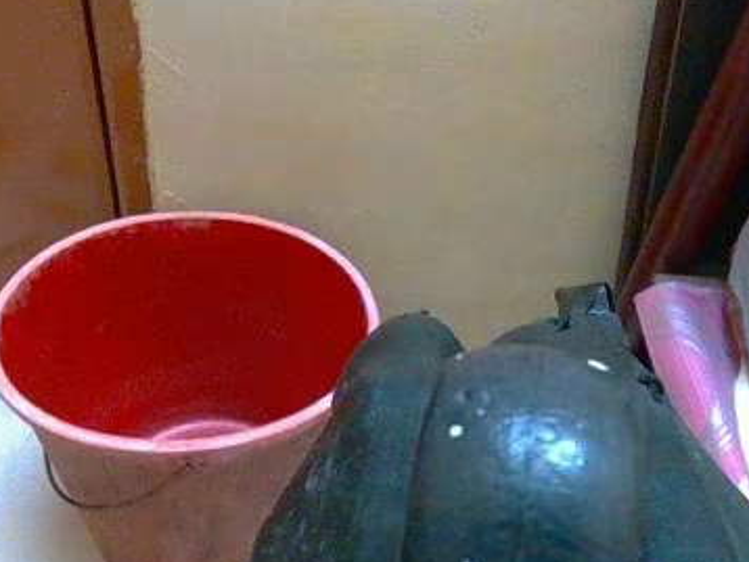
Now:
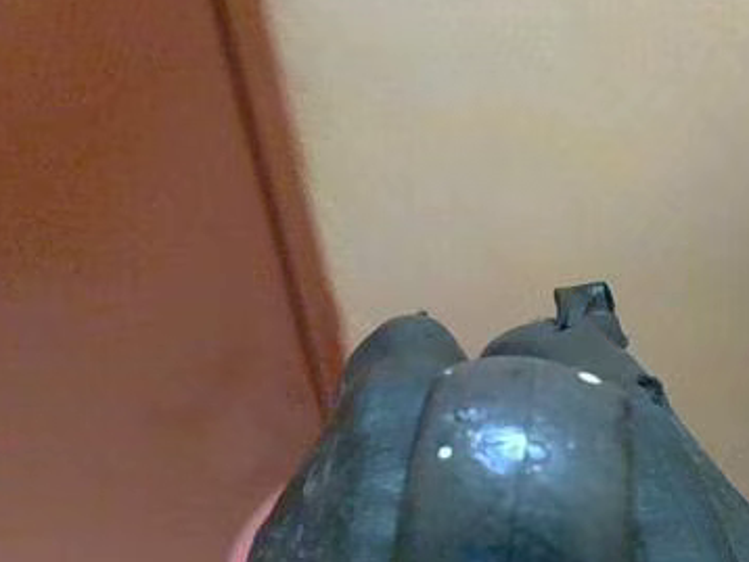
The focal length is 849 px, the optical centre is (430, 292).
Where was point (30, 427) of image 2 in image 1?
out of view
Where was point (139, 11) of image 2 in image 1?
out of view
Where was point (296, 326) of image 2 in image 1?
[82, 52]
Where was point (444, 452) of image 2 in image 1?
moved
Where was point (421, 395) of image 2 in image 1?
on the gripper
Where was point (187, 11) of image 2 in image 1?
out of view
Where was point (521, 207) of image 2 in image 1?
out of view
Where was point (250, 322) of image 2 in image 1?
[26, 38]
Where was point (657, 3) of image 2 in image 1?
out of view
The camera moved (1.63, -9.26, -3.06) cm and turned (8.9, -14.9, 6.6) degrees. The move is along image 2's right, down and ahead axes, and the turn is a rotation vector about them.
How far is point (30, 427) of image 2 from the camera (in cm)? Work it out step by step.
Match in image 1: out of view, so can't triangulate
Depth by eye ≈ 87.1 cm
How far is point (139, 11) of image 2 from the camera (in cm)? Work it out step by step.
Match in image 1: out of view, so can't triangulate
Depth by eye ≈ 62.6 cm
